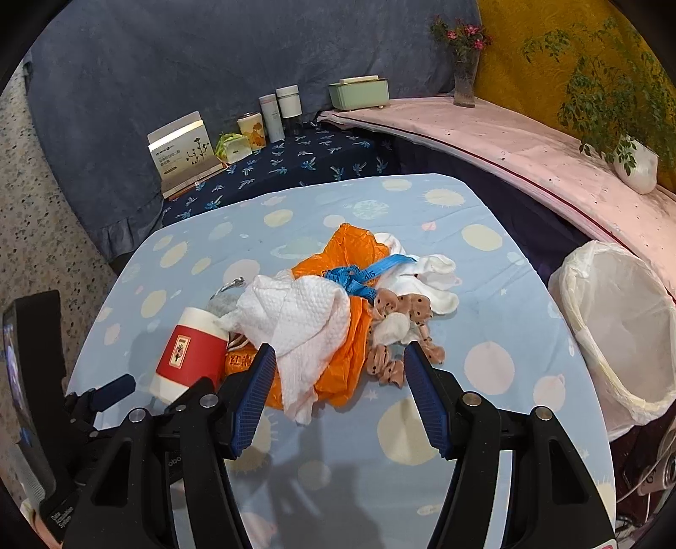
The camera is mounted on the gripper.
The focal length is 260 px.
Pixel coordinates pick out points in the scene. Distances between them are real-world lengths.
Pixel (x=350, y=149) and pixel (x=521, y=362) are 67.6 cm apart.
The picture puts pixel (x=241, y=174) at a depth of 64.9 cm.
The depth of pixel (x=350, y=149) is 67.0 cm.
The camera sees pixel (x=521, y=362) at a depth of 17.7 cm.
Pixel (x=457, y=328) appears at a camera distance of 21.3 cm.
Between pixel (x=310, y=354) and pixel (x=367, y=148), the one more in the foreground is pixel (x=310, y=354).
